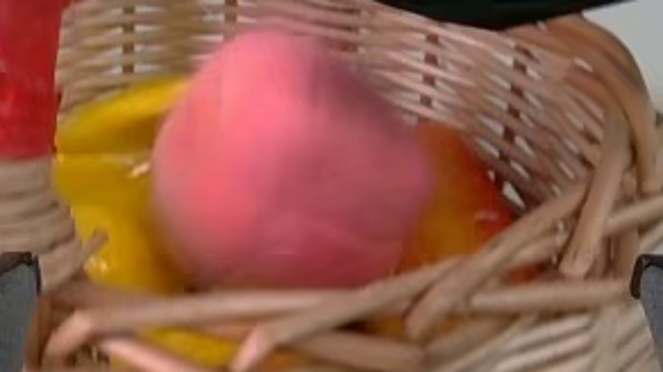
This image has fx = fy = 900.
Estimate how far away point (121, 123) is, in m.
0.272
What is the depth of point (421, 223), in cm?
23.3
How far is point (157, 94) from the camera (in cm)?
28.1
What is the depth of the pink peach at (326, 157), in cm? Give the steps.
True size: about 6.9 cm
Edge pixels: (150, 157), (427, 157)
Apparent size = 427 - 150 = 277 px
Depth = focal length * true size / apparent size = 900 * 6.9 / 277 = 22.4 cm
